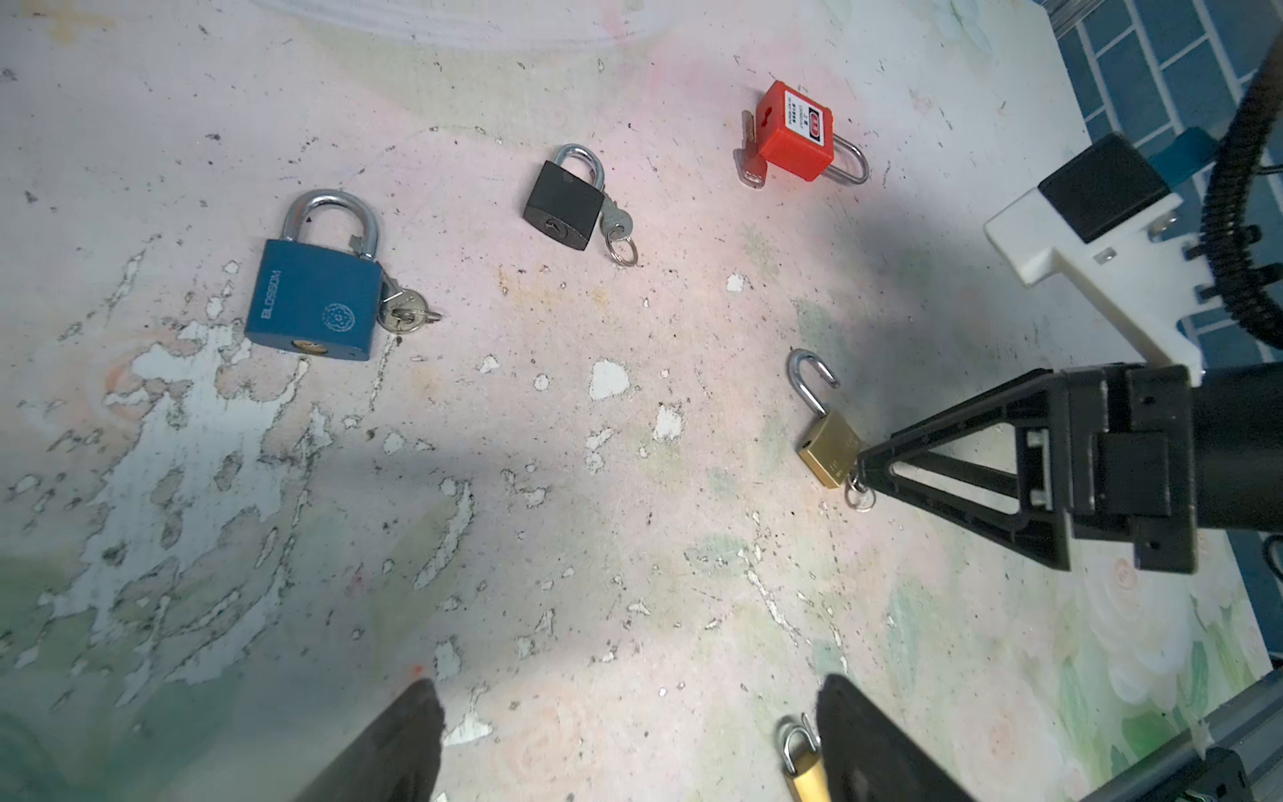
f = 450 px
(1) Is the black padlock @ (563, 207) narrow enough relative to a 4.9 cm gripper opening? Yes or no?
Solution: yes
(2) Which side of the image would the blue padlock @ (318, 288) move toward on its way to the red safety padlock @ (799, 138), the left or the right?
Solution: right
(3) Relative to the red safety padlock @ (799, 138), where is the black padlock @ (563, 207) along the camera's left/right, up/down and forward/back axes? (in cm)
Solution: 13.6 to the left, 7.2 down, 6.6 back
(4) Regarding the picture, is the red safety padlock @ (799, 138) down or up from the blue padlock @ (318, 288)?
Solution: up
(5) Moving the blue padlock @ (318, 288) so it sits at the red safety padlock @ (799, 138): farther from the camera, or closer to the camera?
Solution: farther
